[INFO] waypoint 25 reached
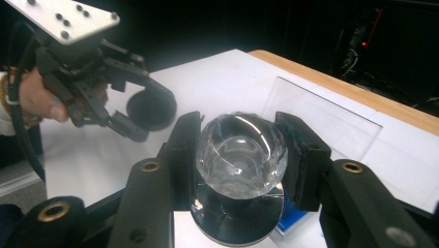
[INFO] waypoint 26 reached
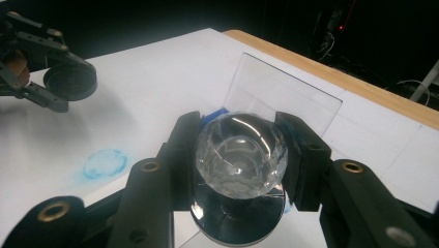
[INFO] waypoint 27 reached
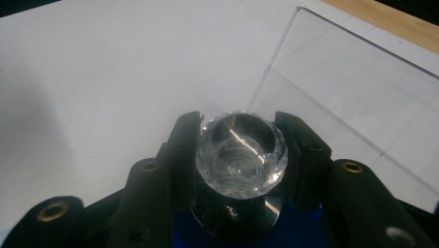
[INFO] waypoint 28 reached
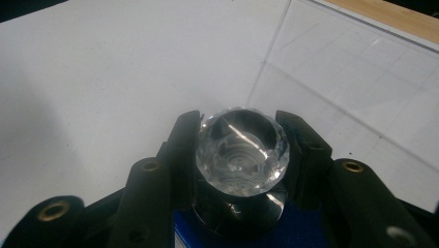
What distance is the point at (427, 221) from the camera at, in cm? about 6.1 cm
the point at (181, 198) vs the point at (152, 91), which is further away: the point at (152, 91)
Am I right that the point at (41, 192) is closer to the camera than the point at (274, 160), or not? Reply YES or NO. NO
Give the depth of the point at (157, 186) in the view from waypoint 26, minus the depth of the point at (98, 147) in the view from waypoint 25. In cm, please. -26.5 cm
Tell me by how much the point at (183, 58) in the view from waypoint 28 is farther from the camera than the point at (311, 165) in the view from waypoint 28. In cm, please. about 15.4 cm
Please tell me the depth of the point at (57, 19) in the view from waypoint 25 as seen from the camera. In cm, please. about 18.3 cm
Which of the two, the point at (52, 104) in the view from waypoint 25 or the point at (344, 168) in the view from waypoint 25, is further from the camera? the point at (52, 104) in the view from waypoint 25
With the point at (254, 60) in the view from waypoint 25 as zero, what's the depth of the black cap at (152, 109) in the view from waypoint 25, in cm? about -34.1 cm
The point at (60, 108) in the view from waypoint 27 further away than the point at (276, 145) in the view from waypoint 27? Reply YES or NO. YES
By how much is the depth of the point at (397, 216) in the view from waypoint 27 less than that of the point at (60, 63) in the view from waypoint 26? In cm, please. 22.4 cm
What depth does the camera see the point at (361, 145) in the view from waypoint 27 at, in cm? about 17.1 cm
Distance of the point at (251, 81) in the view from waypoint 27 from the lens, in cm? about 21.1 cm
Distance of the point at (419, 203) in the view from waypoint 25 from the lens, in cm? about 25.0 cm
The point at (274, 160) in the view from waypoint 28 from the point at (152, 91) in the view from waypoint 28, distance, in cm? about 15.1 cm
